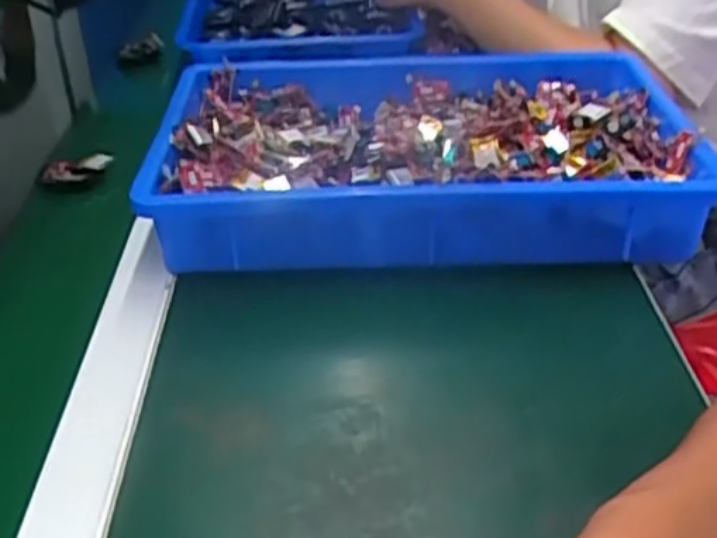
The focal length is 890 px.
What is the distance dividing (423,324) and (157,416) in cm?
16.7

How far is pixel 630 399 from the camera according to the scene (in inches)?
17.99

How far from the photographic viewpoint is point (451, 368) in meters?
0.51

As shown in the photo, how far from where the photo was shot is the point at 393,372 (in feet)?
1.64

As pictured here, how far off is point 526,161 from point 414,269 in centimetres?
10.7

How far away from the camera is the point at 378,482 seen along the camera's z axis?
0.42m

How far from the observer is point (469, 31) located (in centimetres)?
91.8

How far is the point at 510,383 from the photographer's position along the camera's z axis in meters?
0.49

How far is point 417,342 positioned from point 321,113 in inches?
9.63

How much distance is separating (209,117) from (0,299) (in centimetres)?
30.2

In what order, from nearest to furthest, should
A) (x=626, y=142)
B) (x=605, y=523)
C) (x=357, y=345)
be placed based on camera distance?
(x=605, y=523)
(x=357, y=345)
(x=626, y=142)

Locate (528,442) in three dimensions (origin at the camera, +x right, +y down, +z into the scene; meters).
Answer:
(0.083, 0.085, 0.438)

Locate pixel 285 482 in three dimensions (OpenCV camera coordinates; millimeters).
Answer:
(-36, 104, 430)

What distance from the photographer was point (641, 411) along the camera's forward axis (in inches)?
17.53

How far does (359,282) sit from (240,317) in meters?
0.08

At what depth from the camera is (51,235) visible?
0.74m

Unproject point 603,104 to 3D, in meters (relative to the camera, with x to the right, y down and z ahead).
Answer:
(0.181, -0.121, 0.662)

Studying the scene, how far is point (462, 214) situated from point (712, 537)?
0.27 meters

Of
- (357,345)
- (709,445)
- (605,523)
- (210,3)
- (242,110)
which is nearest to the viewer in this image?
(605,523)

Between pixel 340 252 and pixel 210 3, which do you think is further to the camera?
pixel 210 3

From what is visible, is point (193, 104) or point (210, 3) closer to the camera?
point (193, 104)

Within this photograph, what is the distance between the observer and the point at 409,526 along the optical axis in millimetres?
401

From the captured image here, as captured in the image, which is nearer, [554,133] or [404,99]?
[554,133]
